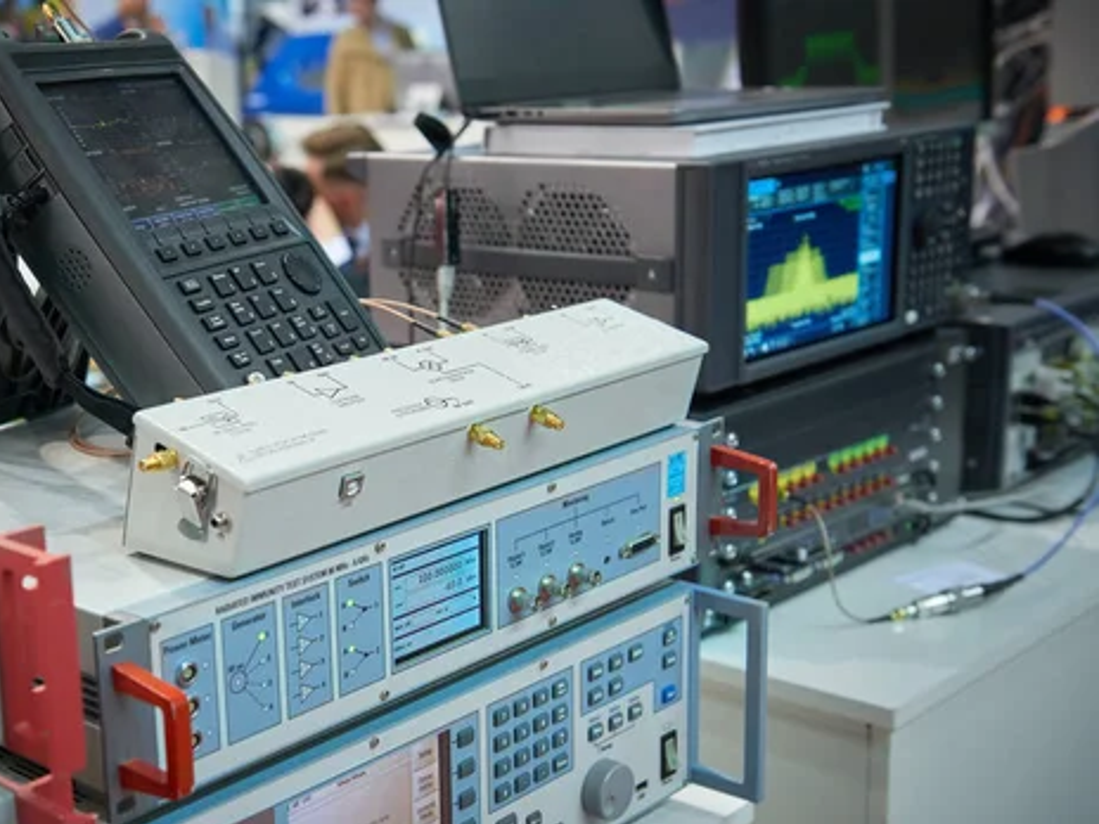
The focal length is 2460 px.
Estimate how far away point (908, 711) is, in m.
2.034
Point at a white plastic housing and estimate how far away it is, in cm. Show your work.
Pixel: (399, 434)
Endpoints: (129, 510), (707, 349)
Size in pixels = √((707 − 129)² + (510 − 349)²) = 600 px
Real size ≈ 36.8 cm
Depth = focal length × real size / size in pixels = 2460 × 36.8 / 600 = 150.9 cm
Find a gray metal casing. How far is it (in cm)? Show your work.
Pixel: (659, 237)
Endpoints: (375, 242), (967, 237)
Size in pixels = √((967 − 375)² + (242 − 237)²) = 592 px
Real size ≈ 48.9 cm
Depth = focal length × real size / size in pixels = 2460 × 48.9 / 592 = 203.2 cm
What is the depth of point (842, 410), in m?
2.184
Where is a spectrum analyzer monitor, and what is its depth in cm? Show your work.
Pixel: (818, 254)
Endpoints: (763, 358), (865, 162)
Size in pixels = √((865 − 763)² + (358 − 162)²) = 221 px
Real size ≈ 19.1 cm
Depth = focal length × real size / size in pixels = 2460 × 19.1 / 221 = 212.6 cm
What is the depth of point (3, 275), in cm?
161.6
